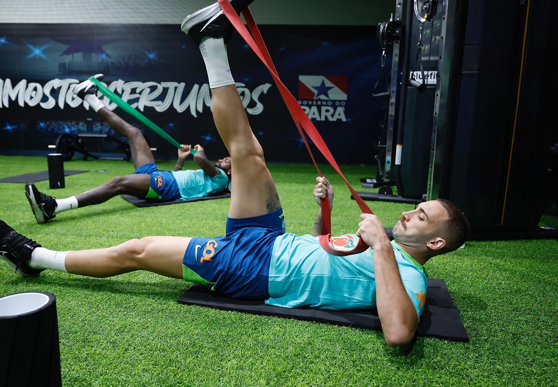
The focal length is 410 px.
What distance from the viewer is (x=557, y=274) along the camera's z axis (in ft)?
7.63

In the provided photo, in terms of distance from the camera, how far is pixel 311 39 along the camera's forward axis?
7017 mm

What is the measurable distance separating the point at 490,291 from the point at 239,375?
142 cm

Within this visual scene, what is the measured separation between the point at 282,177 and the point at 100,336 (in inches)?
176

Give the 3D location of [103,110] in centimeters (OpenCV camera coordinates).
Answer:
(-171, -81, 398)

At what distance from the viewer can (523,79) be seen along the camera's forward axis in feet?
8.89

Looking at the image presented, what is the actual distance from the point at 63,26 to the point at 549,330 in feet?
27.3

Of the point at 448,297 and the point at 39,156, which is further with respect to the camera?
the point at 39,156

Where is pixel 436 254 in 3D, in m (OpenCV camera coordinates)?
(0.64, 0.25, 1.68)

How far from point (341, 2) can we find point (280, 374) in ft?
23.1

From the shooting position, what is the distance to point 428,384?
1314mm

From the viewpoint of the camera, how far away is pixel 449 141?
2.83 metres

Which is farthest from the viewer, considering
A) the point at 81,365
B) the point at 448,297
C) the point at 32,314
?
the point at 448,297

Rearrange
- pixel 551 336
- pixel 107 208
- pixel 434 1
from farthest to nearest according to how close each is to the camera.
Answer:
1. pixel 107 208
2. pixel 434 1
3. pixel 551 336

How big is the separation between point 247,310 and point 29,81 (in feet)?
25.2

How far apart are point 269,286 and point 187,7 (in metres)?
6.99

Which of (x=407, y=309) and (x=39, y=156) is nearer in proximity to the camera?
(x=407, y=309)

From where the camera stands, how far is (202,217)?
11.5 ft

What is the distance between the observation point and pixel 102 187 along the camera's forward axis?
11.5 feet

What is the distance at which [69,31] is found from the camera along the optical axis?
7318 mm

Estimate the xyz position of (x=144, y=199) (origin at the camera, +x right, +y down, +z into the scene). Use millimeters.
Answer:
(-1319, 61, 4006)

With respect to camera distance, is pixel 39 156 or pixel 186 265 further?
pixel 39 156

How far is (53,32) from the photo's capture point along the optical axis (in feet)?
24.1
